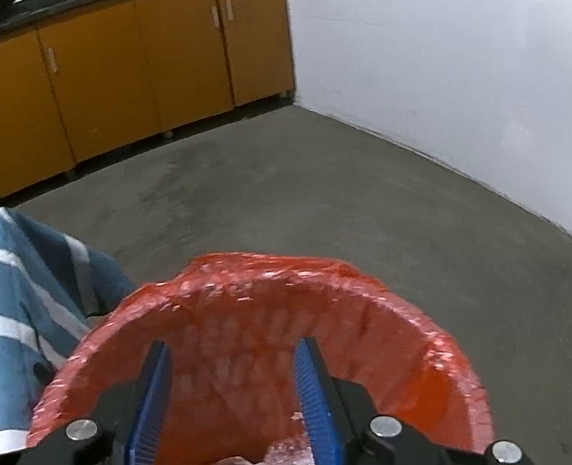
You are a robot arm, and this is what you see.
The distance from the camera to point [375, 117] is 1.71 m.
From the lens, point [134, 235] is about 1.27 m away.
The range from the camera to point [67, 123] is 1.50 m.
